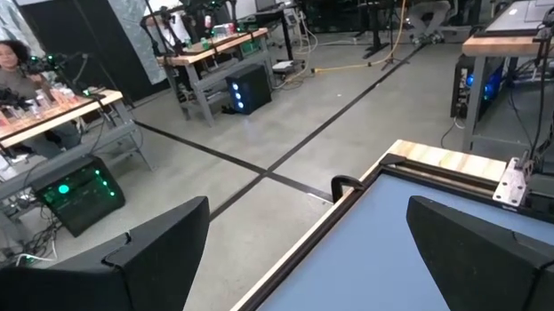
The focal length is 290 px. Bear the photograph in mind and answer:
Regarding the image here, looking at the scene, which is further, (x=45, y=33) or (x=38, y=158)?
(x=45, y=33)

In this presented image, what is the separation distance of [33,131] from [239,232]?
1651 millimetres

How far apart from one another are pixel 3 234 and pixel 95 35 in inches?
113.88

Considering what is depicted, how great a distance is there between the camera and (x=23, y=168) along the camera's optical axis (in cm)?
240.9

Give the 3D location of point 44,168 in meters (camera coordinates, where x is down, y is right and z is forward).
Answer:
(0.102, -1.822, 2.259)

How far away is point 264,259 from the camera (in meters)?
1.73

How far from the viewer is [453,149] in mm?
2144

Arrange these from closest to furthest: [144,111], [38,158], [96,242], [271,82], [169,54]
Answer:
1. [96,242]
2. [38,158]
3. [169,54]
4. [271,82]
5. [144,111]

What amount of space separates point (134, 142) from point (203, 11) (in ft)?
5.66

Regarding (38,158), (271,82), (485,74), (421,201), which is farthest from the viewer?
(271,82)

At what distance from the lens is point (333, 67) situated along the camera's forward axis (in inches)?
169.39

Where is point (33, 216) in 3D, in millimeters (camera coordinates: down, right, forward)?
(560, -2240, 2642)

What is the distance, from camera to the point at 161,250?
0.240 feet

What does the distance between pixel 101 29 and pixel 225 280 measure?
4.14 metres

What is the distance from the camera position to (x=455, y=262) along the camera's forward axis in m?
0.08

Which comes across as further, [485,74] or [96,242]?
[96,242]

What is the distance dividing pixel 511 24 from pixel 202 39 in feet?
9.72

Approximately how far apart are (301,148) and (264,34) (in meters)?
1.74

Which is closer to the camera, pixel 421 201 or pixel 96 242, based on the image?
pixel 421 201

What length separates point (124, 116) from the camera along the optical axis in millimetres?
2608

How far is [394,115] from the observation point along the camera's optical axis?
2.78 meters

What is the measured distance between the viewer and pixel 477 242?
0.234 feet

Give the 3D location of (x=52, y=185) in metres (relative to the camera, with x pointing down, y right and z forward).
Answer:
(0.226, -1.701, 2.174)
